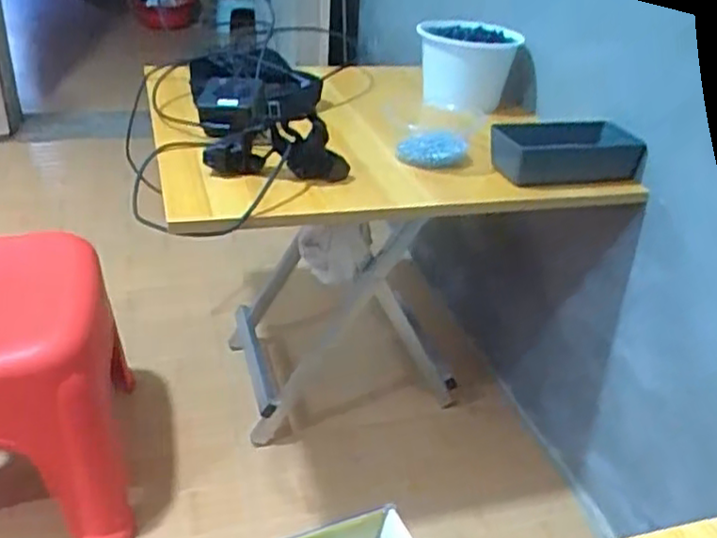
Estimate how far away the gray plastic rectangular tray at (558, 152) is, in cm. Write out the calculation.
Edge pixels: (491, 156), (646, 148)
True span ≈ 19.9 cm
Apparent span = √((646 - 491)² + (156 - 148)²) = 155 px
Focal length ≈ 700 px
Depth = focal length · true span / apparent span = 700 · 19.9 / 155 = 89.9 cm
